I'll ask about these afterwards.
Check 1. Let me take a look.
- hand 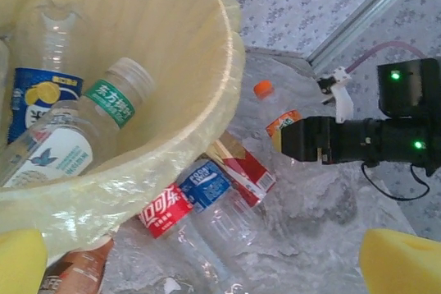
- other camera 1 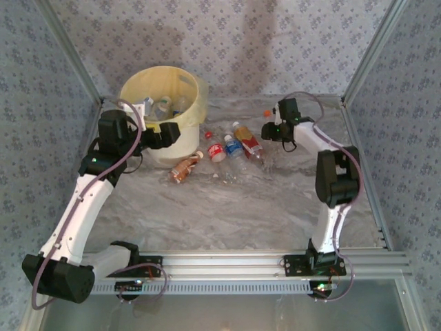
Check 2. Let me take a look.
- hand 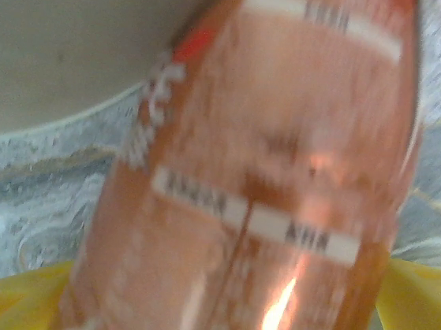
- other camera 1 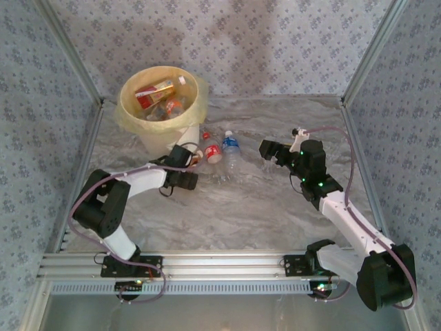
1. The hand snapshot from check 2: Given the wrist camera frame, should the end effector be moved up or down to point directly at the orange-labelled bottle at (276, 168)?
Up.
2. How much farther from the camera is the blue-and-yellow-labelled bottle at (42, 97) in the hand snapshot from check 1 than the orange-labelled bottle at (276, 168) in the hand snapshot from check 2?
203 millimetres.
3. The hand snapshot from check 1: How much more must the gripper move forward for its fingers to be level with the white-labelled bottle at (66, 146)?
Approximately 120 millimetres.
